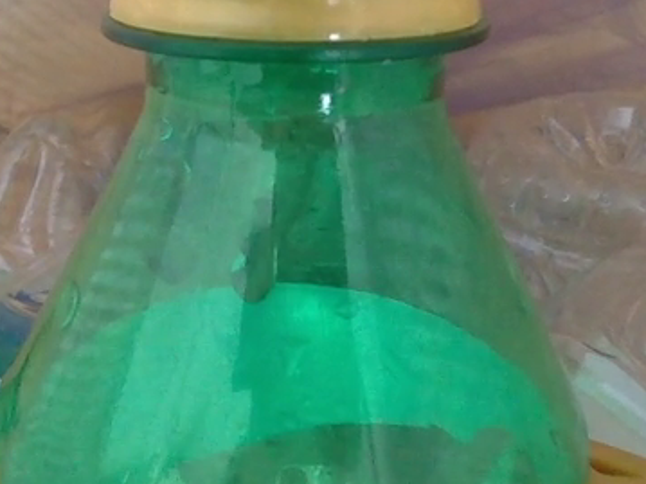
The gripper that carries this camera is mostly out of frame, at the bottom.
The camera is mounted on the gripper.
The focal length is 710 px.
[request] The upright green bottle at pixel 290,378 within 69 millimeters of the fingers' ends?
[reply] Yes.
